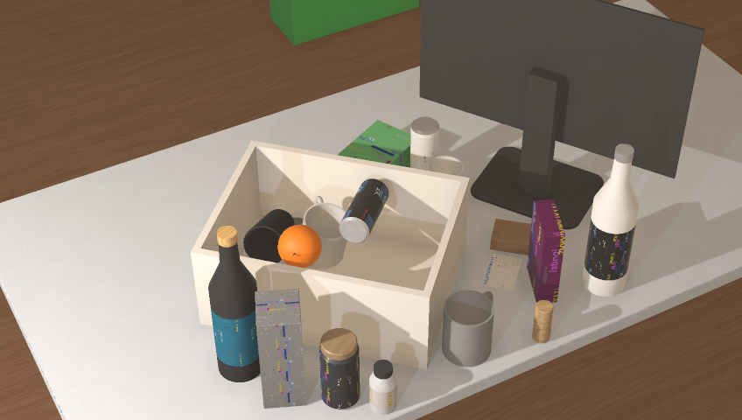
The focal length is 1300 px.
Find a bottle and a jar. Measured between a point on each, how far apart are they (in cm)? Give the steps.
Bottle: pixel (234, 311), depth ≈ 201.7 cm
Jar: pixel (339, 368), depth ≈ 201.2 cm
Offset across the image ≈ 18.7 cm
Depth offset = 201.7 − 201.2 = 0.5 cm
Total distance = √(offset across the image² + depth offset²) = √(18.7² + 0.5²) = 18.7 cm
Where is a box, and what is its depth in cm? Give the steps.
Position in the image: (280, 347)
Edge pixels: (258, 350), (302, 347)
Size in the image = √((302 − 258)² + (350 − 347)²) = 44 px
Actual size ≈ 6.7 cm
Distance = focal length × actual size ÷ size in the image = 1300 × 6.7 ÷ 44 = 198.0 cm
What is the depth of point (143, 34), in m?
4.40
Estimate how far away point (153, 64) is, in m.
4.27
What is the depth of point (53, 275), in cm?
231.7
